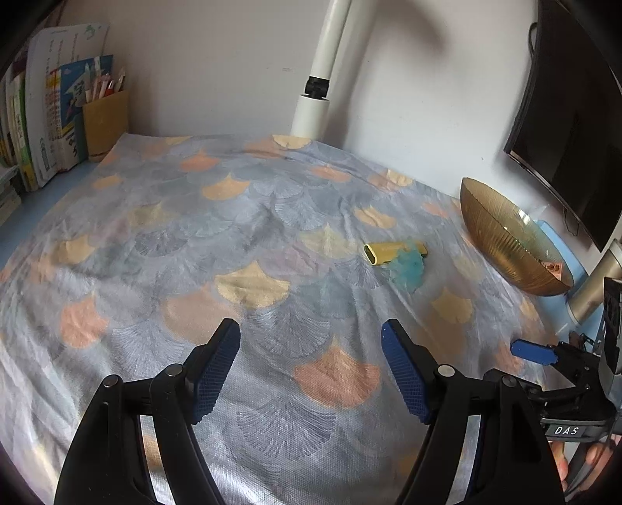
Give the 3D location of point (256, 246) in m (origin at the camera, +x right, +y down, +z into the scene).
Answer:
(-0.044, -0.011, 0.203)

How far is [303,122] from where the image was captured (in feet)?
0.954

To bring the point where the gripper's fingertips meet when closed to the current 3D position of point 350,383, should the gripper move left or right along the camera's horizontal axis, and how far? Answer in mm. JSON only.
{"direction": "right", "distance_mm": 27}

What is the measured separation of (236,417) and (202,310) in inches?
2.93

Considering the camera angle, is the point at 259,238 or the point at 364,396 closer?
the point at 364,396

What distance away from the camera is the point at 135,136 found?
295 millimetres

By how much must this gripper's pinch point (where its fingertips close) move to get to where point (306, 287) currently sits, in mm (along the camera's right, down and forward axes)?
(-1, -13, 54)

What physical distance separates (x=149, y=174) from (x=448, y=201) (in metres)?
0.502

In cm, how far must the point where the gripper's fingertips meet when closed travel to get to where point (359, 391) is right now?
5.8

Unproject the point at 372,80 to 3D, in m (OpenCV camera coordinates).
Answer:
(0.107, -0.298, 0.307)

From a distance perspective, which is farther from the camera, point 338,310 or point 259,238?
point 259,238

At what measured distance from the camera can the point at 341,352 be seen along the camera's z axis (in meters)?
0.149

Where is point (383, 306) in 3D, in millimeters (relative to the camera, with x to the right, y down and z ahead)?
(62, 38, 186)

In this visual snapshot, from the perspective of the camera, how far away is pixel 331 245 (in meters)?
0.227

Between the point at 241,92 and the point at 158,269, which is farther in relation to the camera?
the point at 241,92

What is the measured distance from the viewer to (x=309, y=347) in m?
0.148

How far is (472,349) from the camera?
0.166m

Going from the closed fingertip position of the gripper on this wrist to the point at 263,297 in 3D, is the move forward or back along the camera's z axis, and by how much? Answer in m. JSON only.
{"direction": "forward", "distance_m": 0.038}

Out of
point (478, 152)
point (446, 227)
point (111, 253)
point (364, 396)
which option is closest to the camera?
point (364, 396)

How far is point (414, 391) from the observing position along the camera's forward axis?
67 mm

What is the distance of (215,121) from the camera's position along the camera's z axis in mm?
351

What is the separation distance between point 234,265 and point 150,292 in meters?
0.071

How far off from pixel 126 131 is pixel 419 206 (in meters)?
0.543

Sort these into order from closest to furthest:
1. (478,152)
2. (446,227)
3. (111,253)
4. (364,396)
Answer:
1. (364,396)
2. (111,253)
3. (446,227)
4. (478,152)

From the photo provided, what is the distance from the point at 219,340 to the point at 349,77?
411mm

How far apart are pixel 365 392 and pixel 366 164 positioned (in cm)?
31.8

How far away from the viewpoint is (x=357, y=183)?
31.3 cm
